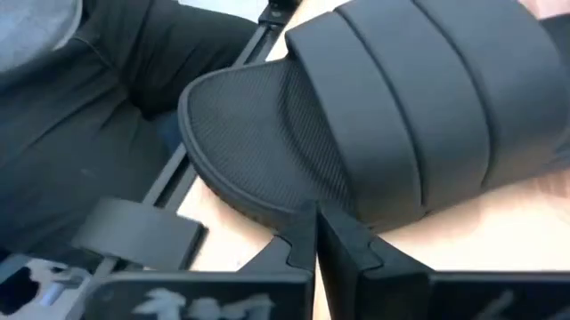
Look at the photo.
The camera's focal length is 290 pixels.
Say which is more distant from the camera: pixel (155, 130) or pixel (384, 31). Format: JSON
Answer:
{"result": "pixel (155, 130)"}
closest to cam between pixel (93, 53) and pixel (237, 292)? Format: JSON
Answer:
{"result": "pixel (237, 292)"}
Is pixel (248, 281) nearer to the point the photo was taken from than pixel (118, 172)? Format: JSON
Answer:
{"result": true}
